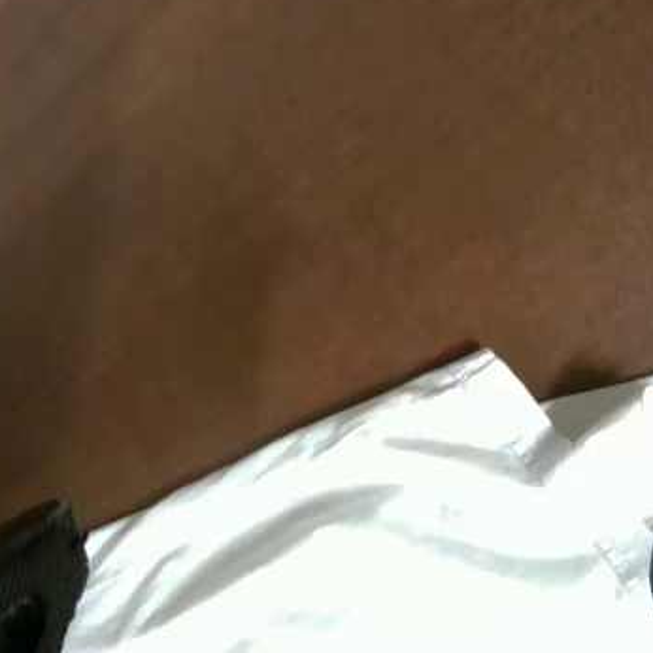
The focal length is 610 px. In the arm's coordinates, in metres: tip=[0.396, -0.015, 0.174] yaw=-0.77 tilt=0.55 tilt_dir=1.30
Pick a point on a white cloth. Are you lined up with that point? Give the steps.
White cloth: at (438, 523)
Spot straight below the gripper: (486, 409)
Gap right in the image ≈ -0.021 m
Gap up in the image ≈ -0.052 m
Image right, in the arm's axes = (cos(yaw), sin(yaw)) = (cos(-0.77), sin(-0.77)) = (0.718, -0.696)
Image up, in the arm's axes = (-sin(yaw), cos(yaw)) = (0.696, 0.718)
Move = gap right × image right + gap up × image up = -0.021 × (0.718, -0.696) + (-0.052) × (0.696, 0.718) = (-0.051, -0.023) m
Target = tip + move = (0.396, -0.015) + (-0.051, -0.023) = (0.345, -0.038) m
Length of the move = √((-0.051)² + (-0.023)²) = 0.056 m
Lined up (within 0.02 m)? 0.056 ≥ 0.02, so no
